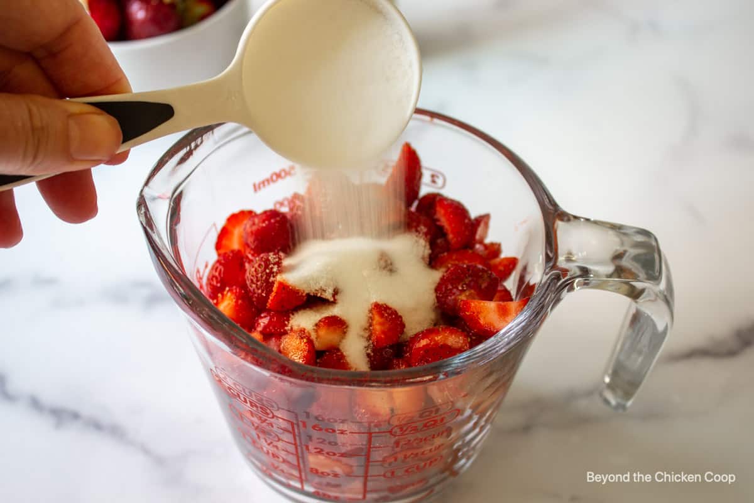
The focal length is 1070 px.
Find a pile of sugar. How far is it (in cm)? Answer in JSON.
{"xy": [364, 285], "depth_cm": 36.0}
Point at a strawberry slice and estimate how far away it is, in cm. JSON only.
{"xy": [489, 314], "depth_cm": 34.2}
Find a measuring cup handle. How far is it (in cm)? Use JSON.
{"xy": [627, 279], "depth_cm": 33.1}
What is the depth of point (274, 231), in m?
0.374
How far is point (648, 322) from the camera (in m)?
0.350
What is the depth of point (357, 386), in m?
0.296
